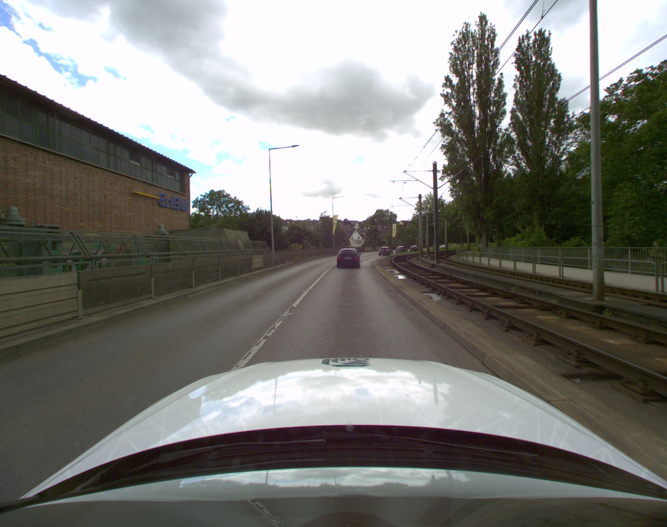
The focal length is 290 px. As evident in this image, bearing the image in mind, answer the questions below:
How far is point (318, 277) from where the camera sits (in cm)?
1547

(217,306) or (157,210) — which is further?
(157,210)

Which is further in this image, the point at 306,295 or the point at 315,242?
the point at 315,242

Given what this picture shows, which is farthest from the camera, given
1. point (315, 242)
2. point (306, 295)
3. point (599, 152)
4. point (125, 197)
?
point (315, 242)

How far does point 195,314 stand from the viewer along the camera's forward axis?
7.12 m

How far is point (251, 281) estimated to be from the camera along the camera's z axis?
13852 millimetres

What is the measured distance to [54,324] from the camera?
5.50 m

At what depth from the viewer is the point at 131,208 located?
20288mm

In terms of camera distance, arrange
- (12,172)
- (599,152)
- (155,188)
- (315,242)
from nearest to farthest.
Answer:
(599,152) < (12,172) < (155,188) < (315,242)

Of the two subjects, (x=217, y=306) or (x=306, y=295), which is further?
(x=306, y=295)

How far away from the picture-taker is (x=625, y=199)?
82.3ft

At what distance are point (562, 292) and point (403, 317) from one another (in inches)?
158

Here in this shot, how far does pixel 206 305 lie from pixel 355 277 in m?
8.59

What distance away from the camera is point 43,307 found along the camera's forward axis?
206 inches

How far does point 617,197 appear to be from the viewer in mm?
26318

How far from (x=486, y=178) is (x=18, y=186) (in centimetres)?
4478

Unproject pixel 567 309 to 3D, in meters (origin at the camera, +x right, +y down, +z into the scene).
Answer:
(4.63, 0.89, 5.75)

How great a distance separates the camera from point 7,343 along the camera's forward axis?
4455 mm

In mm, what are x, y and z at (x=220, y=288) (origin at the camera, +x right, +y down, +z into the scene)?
(-4192, 891, 11123)

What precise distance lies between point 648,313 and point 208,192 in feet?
171

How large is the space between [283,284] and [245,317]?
5.79m

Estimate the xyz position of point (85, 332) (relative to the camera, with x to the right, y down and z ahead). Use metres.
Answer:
(-4.43, 1.19, 5.46)

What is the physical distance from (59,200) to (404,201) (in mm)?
27653
